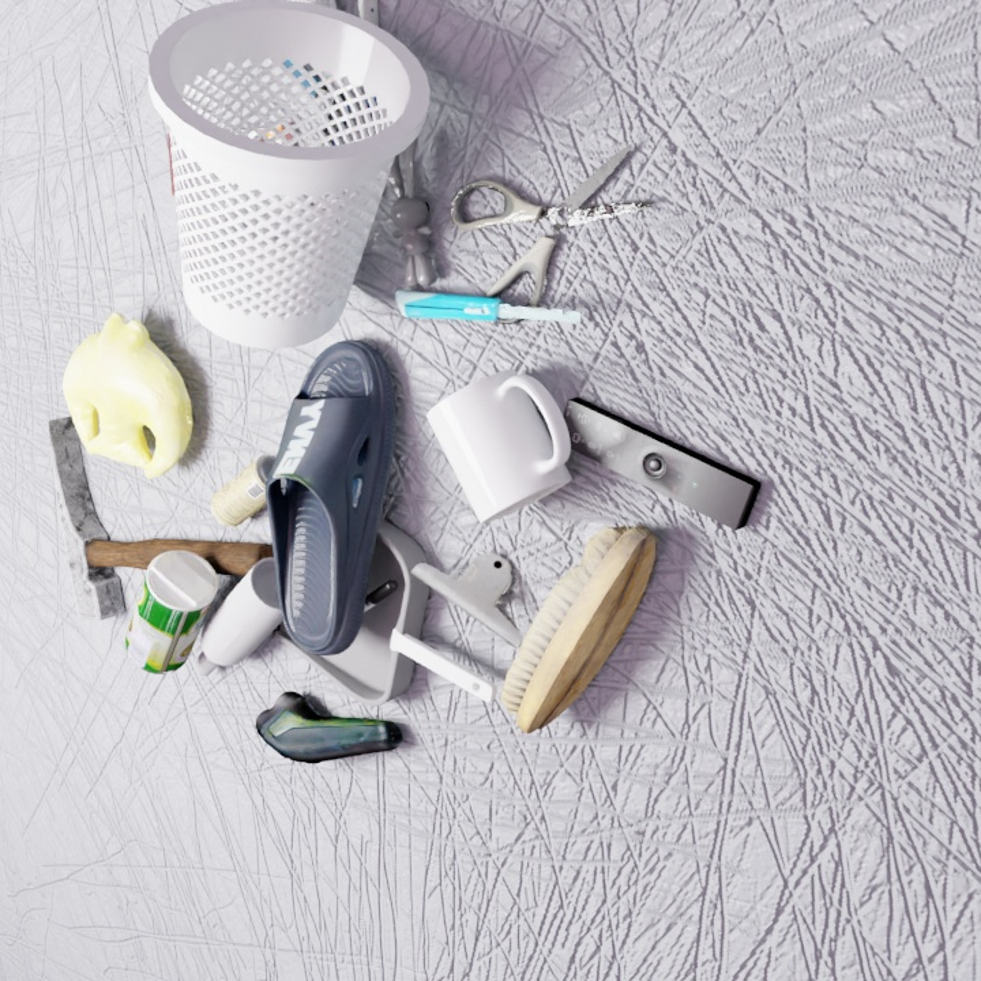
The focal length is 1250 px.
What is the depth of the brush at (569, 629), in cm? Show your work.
Edges: (643, 527), (519, 730)
Actual size parallel to the image plane ≈ 17.4 cm
Apparent size = √((643 - 519)² + (730 - 527)²) = 238 px
Depth = focal length × actual size / apparent size = 1250 × 17.4 / 238 = 91.4 cm
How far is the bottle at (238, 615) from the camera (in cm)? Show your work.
Edges: (276, 569), (197, 668)
Actual size parallel to the image plane ≈ 12.0 cm
Apparent size = √((276 - 197)² + (668 - 569)²) = 127 px
Depth = focal length × actual size / apparent size = 1250 × 12.0 / 127 = 118.1 cm
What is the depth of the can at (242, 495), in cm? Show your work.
Edges: (210, 510), (274, 458)
Actual size parallel to the image plane ≈ 7.6 cm
Apparent size = √((274 - 210)² + (510 - 458)²) = 82 px
Depth = focal length × actual size / apparent size = 1250 × 7.6 / 82 = 115.9 cm
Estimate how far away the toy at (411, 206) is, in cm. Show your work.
Edges: (403, 150), (422, 290)
Actual size parallel to the image plane ≈ 10.8 cm
Apparent size = √((422 - 403)² + (290 - 150)²) = 141 px
Depth = focal length × actual size / apparent size = 1250 × 10.8 / 141 = 95.7 cm
